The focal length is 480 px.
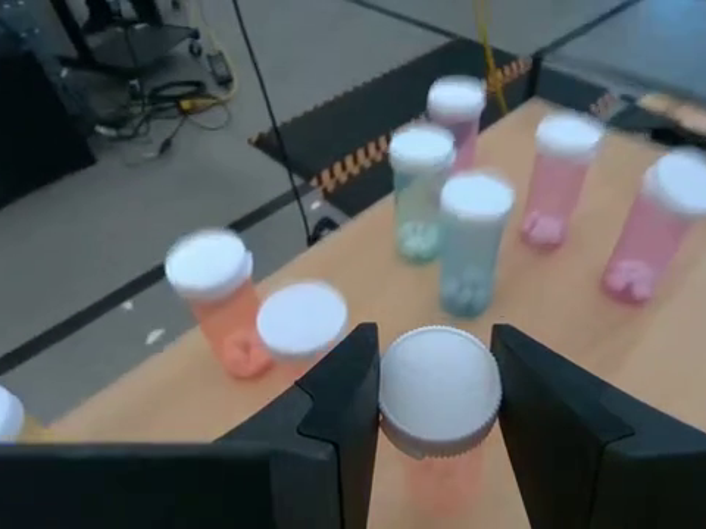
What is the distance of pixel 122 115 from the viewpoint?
2363mm

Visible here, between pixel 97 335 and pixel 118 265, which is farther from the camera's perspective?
pixel 118 265

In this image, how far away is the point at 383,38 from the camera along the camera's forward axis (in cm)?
278.1

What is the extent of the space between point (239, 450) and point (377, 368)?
0.06 meters

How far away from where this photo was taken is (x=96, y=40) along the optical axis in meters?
2.75

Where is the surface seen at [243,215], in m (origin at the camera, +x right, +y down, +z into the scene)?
(-0.404, -0.183, 1.816)

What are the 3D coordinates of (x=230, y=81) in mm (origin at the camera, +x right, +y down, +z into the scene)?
(-637, -959, 2553)

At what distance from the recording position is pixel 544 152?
194mm

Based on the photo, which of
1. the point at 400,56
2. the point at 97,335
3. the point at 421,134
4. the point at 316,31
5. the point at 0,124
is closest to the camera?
the point at 421,134

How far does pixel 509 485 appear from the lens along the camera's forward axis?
156 mm

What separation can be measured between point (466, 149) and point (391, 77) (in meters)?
2.40

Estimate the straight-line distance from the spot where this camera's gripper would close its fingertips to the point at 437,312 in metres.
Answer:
0.10

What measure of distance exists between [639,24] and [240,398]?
11.018 ft

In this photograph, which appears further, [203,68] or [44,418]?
[203,68]

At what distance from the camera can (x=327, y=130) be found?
2.16m

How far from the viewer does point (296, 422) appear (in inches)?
2.54

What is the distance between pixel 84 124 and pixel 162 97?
0.41 m

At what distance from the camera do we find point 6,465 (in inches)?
1.46

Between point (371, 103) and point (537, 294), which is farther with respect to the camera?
point (371, 103)

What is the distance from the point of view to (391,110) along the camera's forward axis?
2221mm

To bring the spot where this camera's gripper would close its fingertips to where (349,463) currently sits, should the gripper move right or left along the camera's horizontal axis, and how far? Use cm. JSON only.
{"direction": "left", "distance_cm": 1.9}

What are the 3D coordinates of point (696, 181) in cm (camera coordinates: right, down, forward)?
(12.4, -3.0, 16.1)

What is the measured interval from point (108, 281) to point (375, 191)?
3.218ft

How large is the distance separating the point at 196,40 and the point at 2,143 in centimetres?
129.5

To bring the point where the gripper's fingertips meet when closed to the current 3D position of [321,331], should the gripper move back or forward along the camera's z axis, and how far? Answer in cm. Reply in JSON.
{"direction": "forward", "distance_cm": 3.0}

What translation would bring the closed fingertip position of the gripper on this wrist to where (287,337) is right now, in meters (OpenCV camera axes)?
(-0.037, 0.001, 0.030)

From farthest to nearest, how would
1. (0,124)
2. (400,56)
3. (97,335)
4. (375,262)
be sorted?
(400,56) → (0,124) → (97,335) → (375,262)
